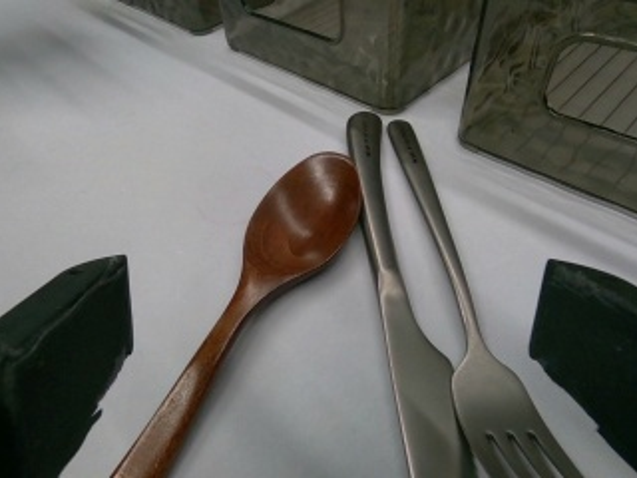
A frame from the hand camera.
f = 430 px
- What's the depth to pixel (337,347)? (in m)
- About 0.148 meters
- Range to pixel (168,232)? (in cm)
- About 19.0 centimeters
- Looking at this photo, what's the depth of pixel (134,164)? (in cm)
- About 22.5 centimeters
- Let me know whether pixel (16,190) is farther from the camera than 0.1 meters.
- Yes
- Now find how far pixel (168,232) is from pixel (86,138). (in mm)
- About 105 millimeters
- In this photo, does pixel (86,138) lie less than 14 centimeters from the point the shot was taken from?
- No
